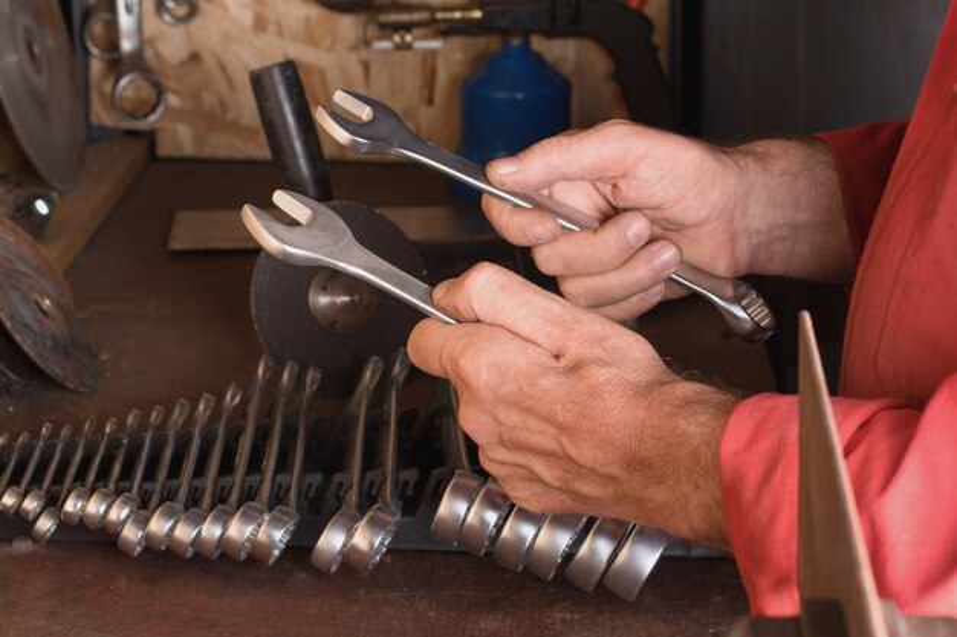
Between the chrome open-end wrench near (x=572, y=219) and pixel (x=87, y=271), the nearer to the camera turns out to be the chrome open-end wrench near (x=572, y=219).
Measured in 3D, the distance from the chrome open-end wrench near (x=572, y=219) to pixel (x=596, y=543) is 178 millimeters.
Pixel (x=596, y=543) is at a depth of 1010 millimeters.
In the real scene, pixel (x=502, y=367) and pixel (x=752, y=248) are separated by 220 millimeters, point to point.
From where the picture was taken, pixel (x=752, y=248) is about 1155 millimeters away.
